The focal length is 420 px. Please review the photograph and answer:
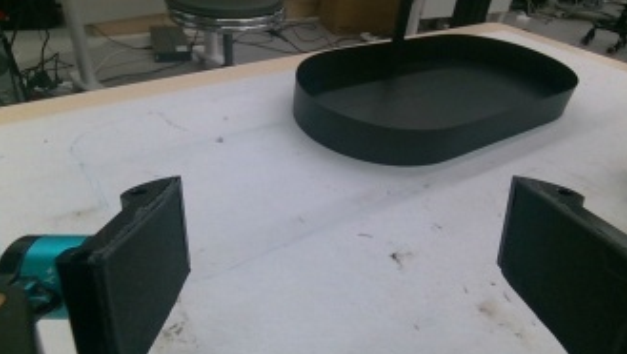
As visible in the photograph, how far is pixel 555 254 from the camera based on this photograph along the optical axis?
0.276ft

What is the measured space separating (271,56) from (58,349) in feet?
7.19

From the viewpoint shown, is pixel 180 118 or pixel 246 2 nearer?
pixel 180 118

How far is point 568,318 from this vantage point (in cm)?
8.1

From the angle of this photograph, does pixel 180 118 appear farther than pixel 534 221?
Yes

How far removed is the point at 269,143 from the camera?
1.014 ft

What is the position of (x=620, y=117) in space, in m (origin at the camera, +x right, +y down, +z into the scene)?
(0.303, -0.059, 0.413)

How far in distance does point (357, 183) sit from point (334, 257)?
72mm

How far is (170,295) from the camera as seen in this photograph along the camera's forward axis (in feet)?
0.31

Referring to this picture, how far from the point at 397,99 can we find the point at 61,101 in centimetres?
28.9

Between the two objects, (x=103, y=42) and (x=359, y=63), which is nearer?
(x=359, y=63)

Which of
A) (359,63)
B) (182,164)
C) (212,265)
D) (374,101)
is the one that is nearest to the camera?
(212,265)

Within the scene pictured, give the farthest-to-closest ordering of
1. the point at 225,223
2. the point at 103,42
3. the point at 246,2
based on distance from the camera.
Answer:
1. the point at 103,42
2. the point at 246,2
3. the point at 225,223

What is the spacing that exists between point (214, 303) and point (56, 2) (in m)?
2.57

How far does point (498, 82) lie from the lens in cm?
45.9

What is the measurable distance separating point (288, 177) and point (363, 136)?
6.0 cm

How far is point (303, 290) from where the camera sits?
20.0 cm

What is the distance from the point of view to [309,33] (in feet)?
8.71

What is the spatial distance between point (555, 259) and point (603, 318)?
0.57 inches

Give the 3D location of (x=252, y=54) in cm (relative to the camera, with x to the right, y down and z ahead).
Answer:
(-32.7, -65.3, 223.0)

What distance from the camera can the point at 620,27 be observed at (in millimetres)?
3073

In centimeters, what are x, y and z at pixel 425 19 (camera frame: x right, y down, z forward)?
(61.5, -86.2, 231.7)

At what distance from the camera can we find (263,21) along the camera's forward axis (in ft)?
3.56
